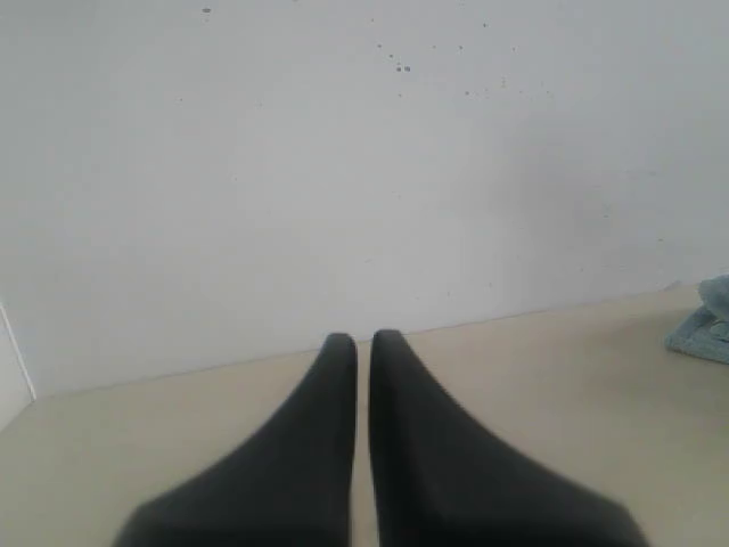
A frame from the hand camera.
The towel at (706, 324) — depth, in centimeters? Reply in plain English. The towel at (706, 324) sits 58.4 centimeters from the camera.
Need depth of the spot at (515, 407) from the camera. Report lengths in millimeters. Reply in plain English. In this image, the depth of the spot at (515, 407) is roughly 514 millimeters.
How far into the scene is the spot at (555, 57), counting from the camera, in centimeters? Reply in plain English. The spot at (555, 57) sits 60.8 centimeters from the camera.
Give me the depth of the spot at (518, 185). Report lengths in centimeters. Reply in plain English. In camera coordinates, the spot at (518, 185) has a depth of 65.0 centimeters.
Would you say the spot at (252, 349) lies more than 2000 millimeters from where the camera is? no
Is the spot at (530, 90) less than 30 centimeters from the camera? no
